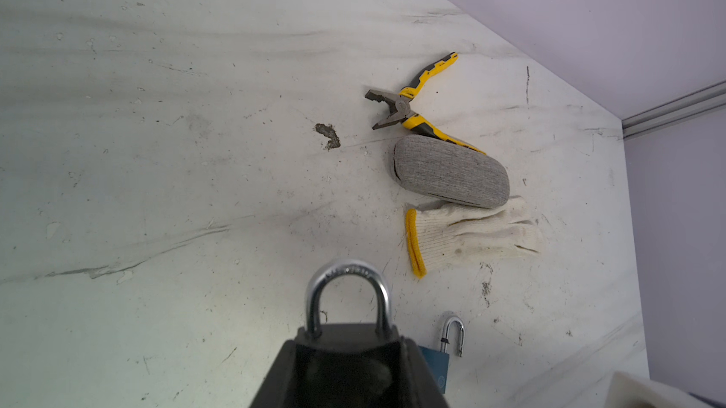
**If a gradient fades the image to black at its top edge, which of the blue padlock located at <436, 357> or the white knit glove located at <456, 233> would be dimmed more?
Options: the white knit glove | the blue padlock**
the white knit glove

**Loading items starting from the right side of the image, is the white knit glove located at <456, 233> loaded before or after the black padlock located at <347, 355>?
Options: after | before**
before

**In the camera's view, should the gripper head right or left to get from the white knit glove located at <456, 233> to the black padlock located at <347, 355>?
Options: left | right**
left

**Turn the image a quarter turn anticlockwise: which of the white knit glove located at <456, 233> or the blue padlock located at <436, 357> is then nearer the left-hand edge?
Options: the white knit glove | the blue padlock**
the white knit glove

